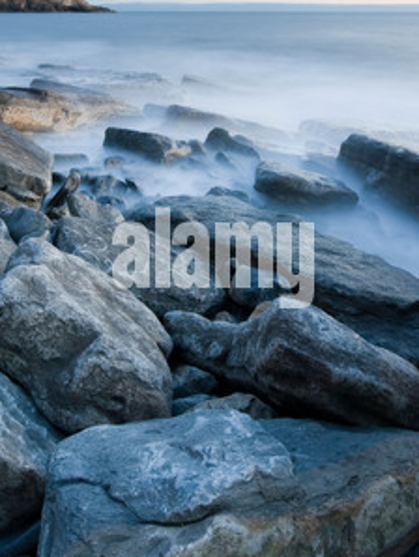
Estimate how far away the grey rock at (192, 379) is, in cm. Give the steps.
Opposite edges: (172, 381), (217, 381)
Actual size ≈ 24.1 cm
Apparent size = 217 - 172 = 45 px
Focal length ≈ 720 px
Distance = focal length * actual size / apparent size = 720 * 24.1 / 45 = 385.6 cm
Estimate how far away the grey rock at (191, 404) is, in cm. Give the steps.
Opposite edges: (172, 408), (211, 395)
Actual size ≈ 21.0 cm
Apparent size = sqrt((211 - 172)^2 + (408 - 395)^2) = 41 px
Distance = focal length * actual size / apparent size = 720 * 21.0 / 41 = 368.8 cm
